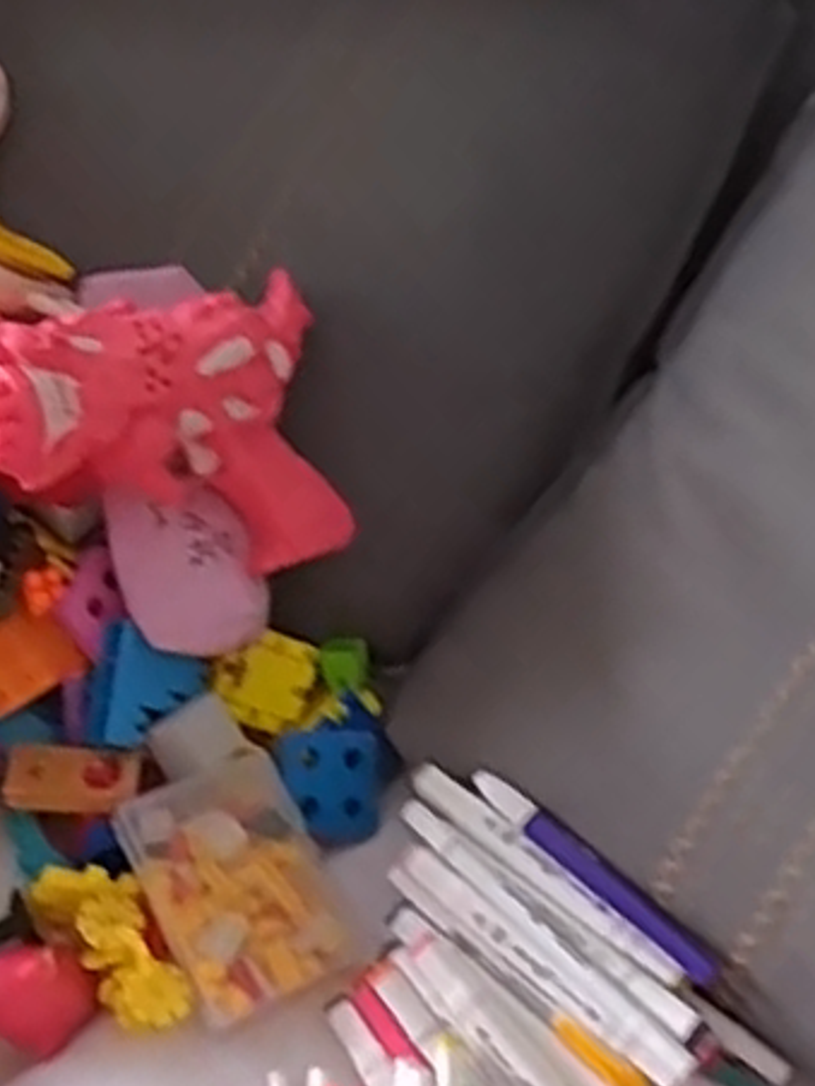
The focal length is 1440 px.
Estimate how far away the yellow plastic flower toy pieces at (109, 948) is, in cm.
64.4
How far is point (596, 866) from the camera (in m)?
0.617
